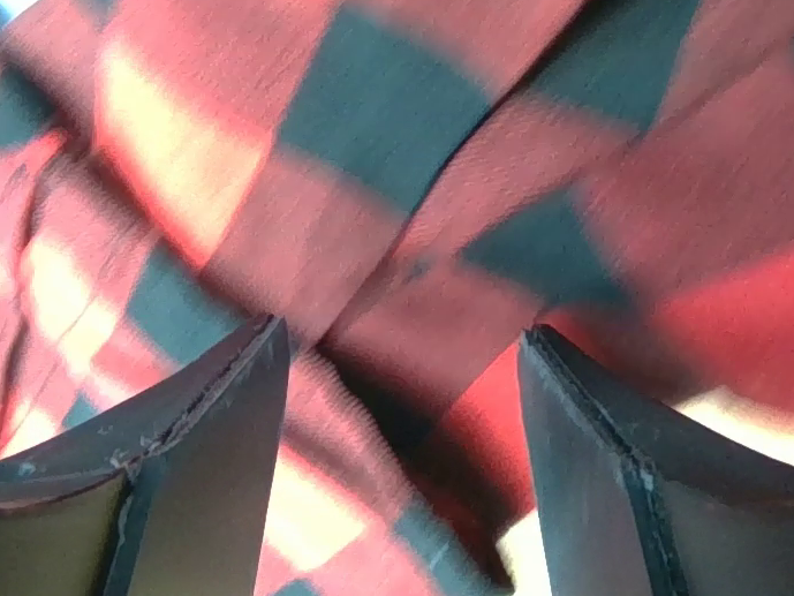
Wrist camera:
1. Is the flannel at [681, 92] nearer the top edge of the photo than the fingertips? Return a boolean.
True.
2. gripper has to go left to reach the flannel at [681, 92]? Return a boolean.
False
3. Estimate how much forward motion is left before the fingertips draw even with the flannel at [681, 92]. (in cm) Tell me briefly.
Still 0.8 cm.
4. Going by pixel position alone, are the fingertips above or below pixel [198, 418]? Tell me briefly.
In the picture, the fingertips are above pixel [198, 418].
